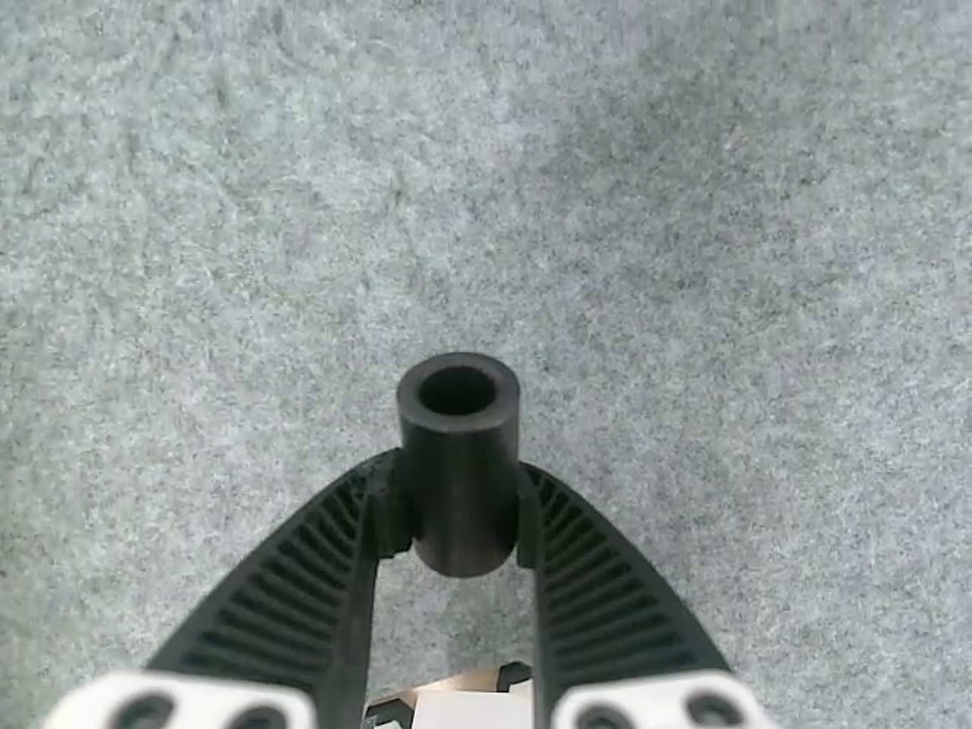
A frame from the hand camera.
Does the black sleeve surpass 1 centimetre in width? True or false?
true
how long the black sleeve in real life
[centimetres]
4.4
